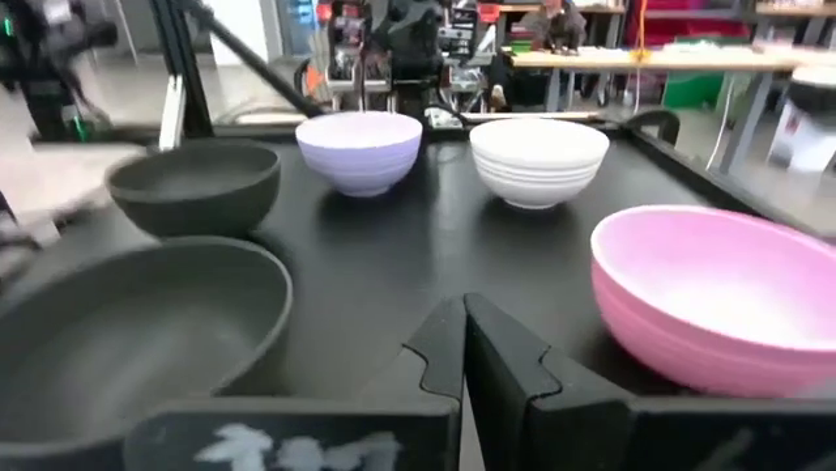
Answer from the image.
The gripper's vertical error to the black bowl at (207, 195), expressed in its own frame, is 3.3 cm down.
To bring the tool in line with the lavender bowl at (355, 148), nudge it left.
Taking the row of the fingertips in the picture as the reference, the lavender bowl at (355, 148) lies above it.
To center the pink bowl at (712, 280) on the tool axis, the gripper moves 20.4 cm to the right and 8.3 cm down.
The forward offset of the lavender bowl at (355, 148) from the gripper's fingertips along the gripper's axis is 35.0 cm.
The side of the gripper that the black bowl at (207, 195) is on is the left.
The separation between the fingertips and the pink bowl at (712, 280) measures 28.5 cm.
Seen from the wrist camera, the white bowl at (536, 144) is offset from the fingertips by 13.0 cm to the right.
